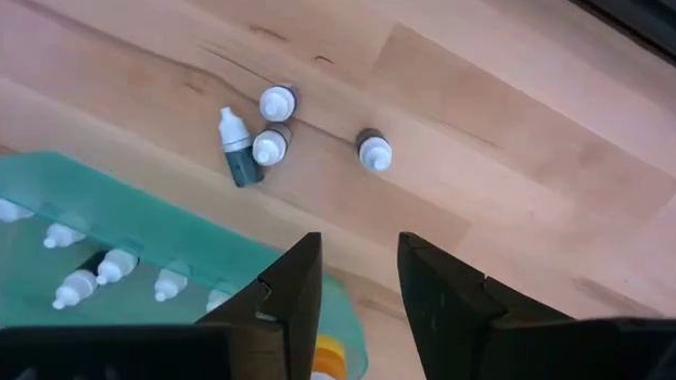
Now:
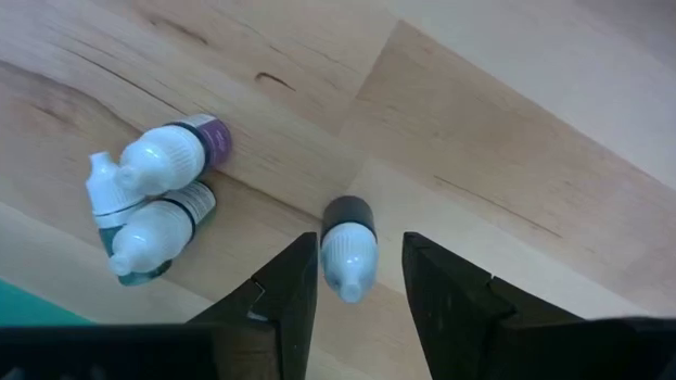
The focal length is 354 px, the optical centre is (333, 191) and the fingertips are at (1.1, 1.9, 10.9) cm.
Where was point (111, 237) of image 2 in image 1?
[233, 158]
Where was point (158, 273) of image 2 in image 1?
[262, 179]
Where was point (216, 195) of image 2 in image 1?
[290, 132]
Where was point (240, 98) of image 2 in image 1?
[305, 72]
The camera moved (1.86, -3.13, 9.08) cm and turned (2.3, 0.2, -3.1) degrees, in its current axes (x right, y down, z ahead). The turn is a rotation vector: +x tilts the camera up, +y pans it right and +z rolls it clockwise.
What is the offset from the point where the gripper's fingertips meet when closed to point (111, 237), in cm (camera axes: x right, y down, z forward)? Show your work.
Match in image 1: (233, 158)
Lens distortion: small
Corrected for the turn = (233, 158) rotated by (-2.3, -0.2, 3.1) degrees = (234, 167)
Parallax in x = 234 − 111 = 123 px
Pixels from centre = 234 − 333 = -99 px
Depth = (focal length × move right − pixels from centre × move ahead) / parallax = (354 × 1.86 − (-99) × 9.08) / 123 = (658.44 − (-898.92)) / 123 = 1557.36 / 123 = 12.7 cm
Right of the camera = (x − centre x) × depth / focal length = (111 − 333) × 12.7 / 354 = -8.0 cm
Down from the camera = (y − centre y) × depth / focal length = (237 − 191) × 12.7 / 354 = 1.7 cm
Offset = (right, down, depth) − fingertips = (-8.0, 1.7, 12.7) − (1.1, 1.9, 10.9) = (-9.1, -0.2, 1.8) cm
Between the fingers? no
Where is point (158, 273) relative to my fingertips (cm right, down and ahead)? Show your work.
Match in image 1: (262, 179)
Lens distortion: small
Corrected for the turn = (262, 179) rotated by (-2.3, -0.2, 3.1) degrees = (261, 189)
Parallax in x = 261 − 158 = 103 px
Pixels from centre = 261 − 333 = -72 px
Depth = (focal length × move right − pixels from centre × move ahead) / parallax = (354 × 1.86 − (-72) × 9.08) / 103 = (658.44 − (-653.76)) / 103 = 1312.2 / 103 = 12.7 cm
Right of the camera = (x − centre x) × depth / focal length = (158 − 333) × 12.7 / 354 = -6.3 cm
Down from the camera = (y − centre y) × depth / focal length = (273 − 191) × 12.7 / 354 = 2.9 cm
Offset = (right, down, depth) − fingertips = (-6.3, 2.9, 12.7) − (1.1, 1.9, 10.9) = (-7.4, 1.0, 1.8) cm
Between the fingers? no
